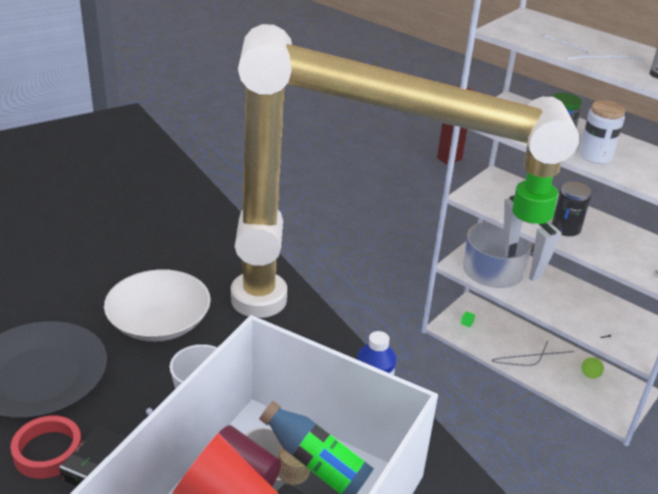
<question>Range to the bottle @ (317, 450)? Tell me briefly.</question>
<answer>It's about 1.03 meters away.</answer>
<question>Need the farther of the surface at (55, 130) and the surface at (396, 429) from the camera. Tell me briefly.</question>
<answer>The surface at (55, 130) is more distant.</answer>
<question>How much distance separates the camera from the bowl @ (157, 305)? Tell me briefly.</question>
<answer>I'd estimate 1.48 meters.</answer>
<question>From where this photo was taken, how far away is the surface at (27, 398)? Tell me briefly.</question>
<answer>Looks like 1.28 meters.</answer>
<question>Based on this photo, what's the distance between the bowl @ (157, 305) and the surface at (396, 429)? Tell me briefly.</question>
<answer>approx 0.53 meters</answer>
